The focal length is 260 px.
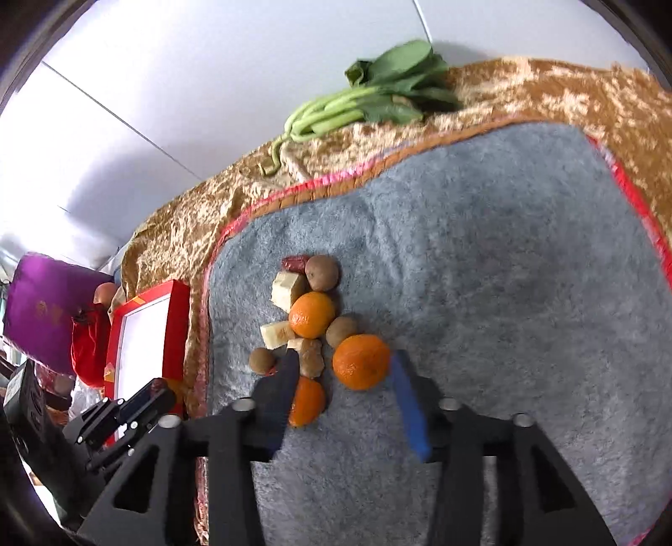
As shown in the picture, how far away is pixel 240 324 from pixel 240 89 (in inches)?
10.67

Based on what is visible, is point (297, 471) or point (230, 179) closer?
point (297, 471)

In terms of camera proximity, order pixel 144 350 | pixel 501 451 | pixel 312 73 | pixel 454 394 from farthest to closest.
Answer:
pixel 144 350 → pixel 312 73 → pixel 454 394 → pixel 501 451

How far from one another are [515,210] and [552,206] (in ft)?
0.096

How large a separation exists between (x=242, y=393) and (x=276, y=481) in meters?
0.081

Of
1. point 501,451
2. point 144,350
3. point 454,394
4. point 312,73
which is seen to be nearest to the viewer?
point 501,451

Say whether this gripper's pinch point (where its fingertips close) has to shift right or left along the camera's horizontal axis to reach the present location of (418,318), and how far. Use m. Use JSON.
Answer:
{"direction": "right", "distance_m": 0.046}

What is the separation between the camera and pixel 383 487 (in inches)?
4.62

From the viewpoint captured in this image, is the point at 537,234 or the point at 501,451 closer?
the point at 501,451

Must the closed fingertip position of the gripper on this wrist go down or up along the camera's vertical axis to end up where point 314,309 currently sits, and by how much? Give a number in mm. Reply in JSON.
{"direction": "up", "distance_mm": 22}

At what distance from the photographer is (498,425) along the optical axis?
6.5 centimetres

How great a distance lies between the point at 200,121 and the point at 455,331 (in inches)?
14.74

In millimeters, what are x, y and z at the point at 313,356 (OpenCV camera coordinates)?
(-20, 47, 173)

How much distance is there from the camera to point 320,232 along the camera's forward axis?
20.1cm

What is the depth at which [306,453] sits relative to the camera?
0.154 m

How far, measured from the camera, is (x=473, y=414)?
0.229 feet

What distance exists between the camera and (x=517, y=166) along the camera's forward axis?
138mm

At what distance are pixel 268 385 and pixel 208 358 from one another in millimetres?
176

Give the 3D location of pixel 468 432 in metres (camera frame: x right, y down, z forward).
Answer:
(0.037, 0.043, 0.061)

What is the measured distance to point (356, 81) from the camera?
209 millimetres

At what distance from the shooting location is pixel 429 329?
15.2 centimetres

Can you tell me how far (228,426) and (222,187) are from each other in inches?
12.91

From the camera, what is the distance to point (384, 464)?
0.125 m

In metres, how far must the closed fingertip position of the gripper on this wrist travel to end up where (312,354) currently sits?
0.050

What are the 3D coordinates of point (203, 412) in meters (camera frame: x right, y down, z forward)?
(-0.136, 0.122, 0.205)

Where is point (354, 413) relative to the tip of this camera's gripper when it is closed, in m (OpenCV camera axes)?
(0.006, 0.044, 0.023)

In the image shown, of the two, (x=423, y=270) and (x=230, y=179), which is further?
(x=230, y=179)
